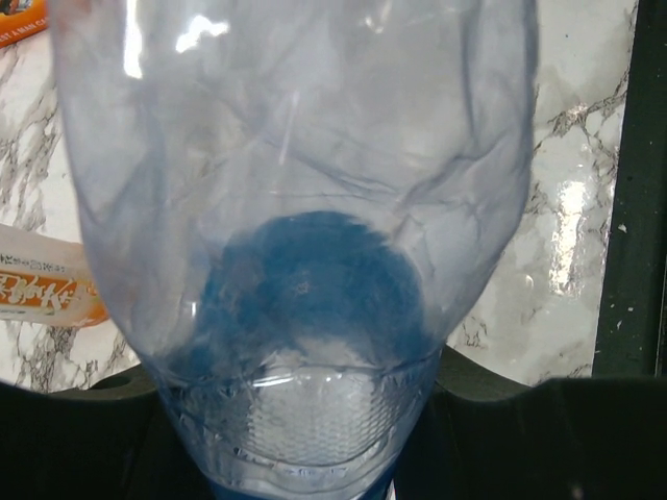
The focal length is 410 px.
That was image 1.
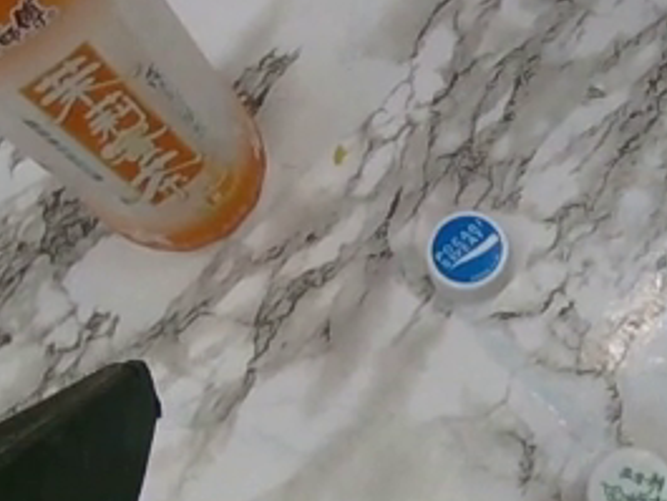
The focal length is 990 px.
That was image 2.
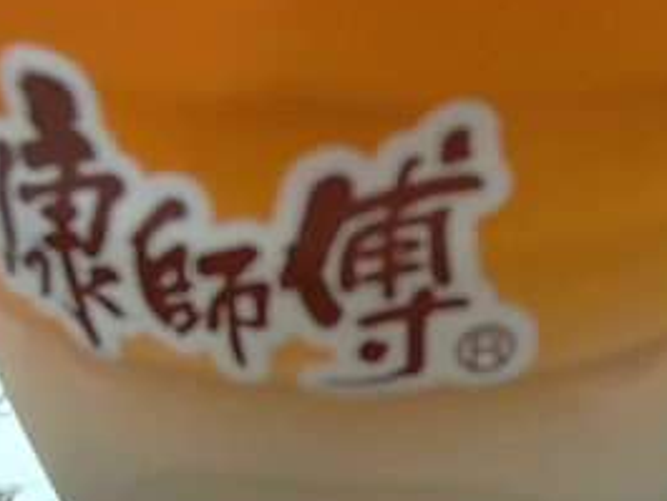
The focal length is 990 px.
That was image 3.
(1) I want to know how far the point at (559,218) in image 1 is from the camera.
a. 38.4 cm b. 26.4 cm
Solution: b
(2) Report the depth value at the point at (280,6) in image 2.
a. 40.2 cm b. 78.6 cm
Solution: a
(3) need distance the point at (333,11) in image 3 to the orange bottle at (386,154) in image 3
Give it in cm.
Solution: 0.7 cm.
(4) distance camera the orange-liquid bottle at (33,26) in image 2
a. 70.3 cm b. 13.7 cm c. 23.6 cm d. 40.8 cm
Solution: c
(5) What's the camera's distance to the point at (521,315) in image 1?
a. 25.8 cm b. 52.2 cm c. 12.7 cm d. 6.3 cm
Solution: a
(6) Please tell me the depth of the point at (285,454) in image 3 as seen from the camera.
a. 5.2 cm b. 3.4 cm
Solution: a
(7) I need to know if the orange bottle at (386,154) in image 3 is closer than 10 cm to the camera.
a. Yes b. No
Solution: a
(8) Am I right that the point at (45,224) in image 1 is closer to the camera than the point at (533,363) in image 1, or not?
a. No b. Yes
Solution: a
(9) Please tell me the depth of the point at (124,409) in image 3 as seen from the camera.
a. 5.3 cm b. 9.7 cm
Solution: a
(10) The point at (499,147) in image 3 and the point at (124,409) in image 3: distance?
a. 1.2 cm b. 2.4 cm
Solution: b
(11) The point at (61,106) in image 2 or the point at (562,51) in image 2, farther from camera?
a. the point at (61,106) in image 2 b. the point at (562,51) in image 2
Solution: b
